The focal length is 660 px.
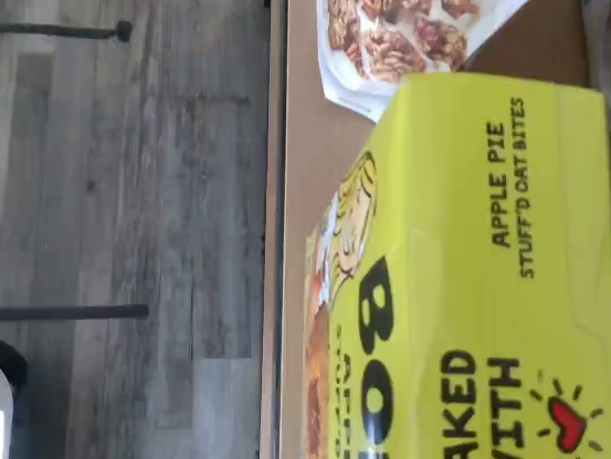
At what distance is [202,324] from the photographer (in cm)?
99.4

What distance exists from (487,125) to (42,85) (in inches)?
41.97

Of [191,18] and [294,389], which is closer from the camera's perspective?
[294,389]

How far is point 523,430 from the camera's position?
0.421 ft

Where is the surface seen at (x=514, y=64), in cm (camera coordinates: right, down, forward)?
(10.2, -8.0, 32.8)

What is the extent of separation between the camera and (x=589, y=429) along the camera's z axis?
5.11 inches

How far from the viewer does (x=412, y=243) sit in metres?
0.140

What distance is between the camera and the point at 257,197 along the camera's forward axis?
105.9 cm

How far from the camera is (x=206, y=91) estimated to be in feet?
3.623

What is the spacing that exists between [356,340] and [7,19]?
3.721ft

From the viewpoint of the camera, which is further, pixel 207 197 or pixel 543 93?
pixel 207 197

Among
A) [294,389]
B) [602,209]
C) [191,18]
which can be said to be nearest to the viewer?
[602,209]

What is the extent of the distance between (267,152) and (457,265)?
0.956 m

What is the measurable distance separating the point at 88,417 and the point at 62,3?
0.672 meters

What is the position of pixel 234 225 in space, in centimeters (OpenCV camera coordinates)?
(-11.1, -0.7, 104.3)

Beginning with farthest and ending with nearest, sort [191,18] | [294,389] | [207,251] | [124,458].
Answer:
[191,18] > [207,251] > [124,458] > [294,389]

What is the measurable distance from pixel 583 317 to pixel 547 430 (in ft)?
0.081

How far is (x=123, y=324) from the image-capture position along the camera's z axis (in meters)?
0.985

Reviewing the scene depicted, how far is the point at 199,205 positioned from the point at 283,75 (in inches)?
28.86

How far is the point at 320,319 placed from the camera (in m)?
0.224

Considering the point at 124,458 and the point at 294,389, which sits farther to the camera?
the point at 124,458

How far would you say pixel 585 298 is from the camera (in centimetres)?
13.8

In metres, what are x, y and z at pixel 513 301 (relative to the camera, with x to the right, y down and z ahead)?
(0.043, 0.015, 0.136)
